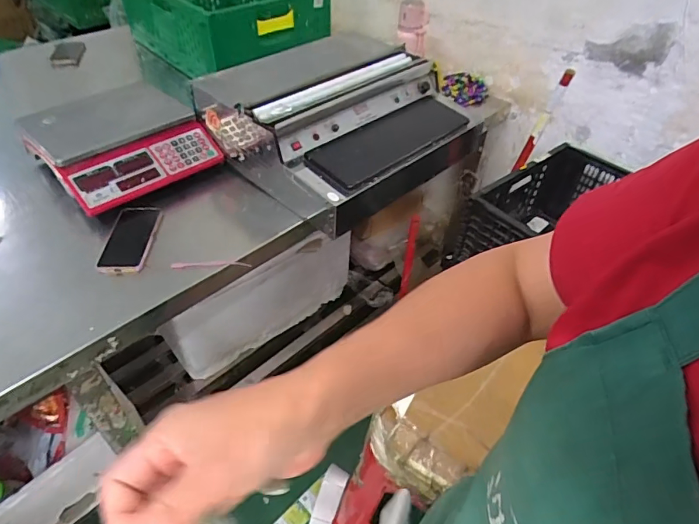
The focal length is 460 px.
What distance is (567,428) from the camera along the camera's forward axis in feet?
0.81

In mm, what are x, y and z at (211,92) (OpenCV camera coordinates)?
(-273, -334, 907)

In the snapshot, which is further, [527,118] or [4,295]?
[527,118]

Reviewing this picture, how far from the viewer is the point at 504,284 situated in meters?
0.38

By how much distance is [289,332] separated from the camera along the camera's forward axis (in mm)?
1406

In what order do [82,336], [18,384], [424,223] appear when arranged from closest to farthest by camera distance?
1. [18,384]
2. [82,336]
3. [424,223]

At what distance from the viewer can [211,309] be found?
1138mm

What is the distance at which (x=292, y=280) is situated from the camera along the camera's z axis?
1278 mm

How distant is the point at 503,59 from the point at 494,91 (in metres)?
0.08

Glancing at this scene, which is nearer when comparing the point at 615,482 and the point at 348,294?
the point at 615,482

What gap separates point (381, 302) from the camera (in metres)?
1.50

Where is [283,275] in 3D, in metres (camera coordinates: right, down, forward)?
(-0.177, 0.035, 1.231)

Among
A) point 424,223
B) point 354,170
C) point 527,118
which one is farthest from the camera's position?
point 424,223

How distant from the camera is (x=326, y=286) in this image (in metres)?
1.42

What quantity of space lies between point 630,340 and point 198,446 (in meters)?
0.23

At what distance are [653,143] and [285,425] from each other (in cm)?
115.1

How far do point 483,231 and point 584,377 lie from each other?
79.5 cm

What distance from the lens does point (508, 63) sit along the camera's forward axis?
3.759 ft

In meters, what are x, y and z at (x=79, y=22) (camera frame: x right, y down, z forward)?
(-1.275, -1.129, 2.161)

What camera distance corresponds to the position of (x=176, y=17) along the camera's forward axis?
3.787 feet

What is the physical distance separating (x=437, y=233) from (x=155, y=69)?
1044mm

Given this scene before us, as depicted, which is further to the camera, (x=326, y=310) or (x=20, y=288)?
(x=326, y=310)

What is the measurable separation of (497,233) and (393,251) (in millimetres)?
541
